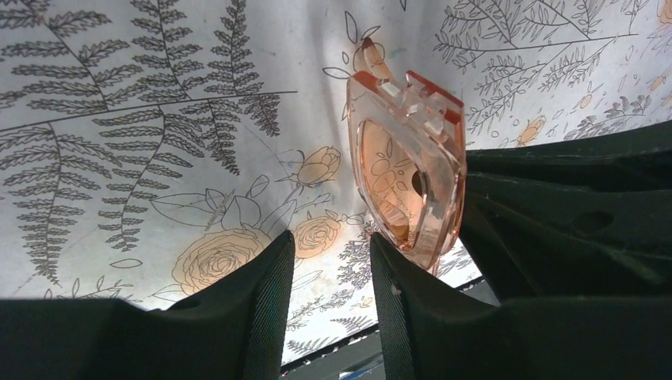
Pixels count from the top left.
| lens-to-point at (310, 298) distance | 18.9 centimetres |
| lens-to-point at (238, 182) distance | 12.1 centimetres |
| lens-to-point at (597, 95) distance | 21.4 centimetres |
